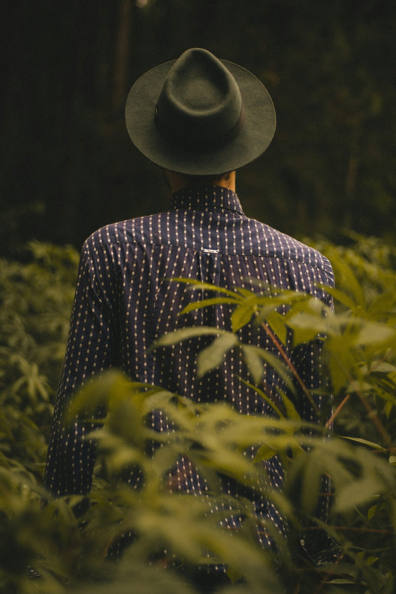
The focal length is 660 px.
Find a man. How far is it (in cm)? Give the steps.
Pixel: (187, 245)
Endpoints: (216, 59), (223, 569)
Apparent size = √((223 - 216)² + (569 - 59)²) = 510 px
Actual size ≈ 96.0 cm
Distance = focal length · actual size / apparent size = 660 · 96.0 / 510 = 124.2 cm
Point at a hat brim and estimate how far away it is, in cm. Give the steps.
Pixel: (201, 159)
Endpoints: (126, 123), (274, 129)
Apparent size = √((274 - 126)² + (129 - 123)²) = 148 px
Actual size ≈ 30.8 cm
Distance = focal length · actual size / apparent size = 660 · 30.8 / 148 = 137.4 cm
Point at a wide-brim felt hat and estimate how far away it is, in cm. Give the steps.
Pixel: (200, 114)
Endpoints: (125, 109), (275, 122)
Apparent size = √((275 - 125)² + (122 - 109)²) = 151 px
Actual size ≈ 30.0 cm
Distance = focal length · actual size / apparent size = 660 · 30.0 / 151 = 131.1 cm
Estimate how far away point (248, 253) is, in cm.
125.7
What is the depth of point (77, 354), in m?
1.222
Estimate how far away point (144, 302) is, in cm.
120.6
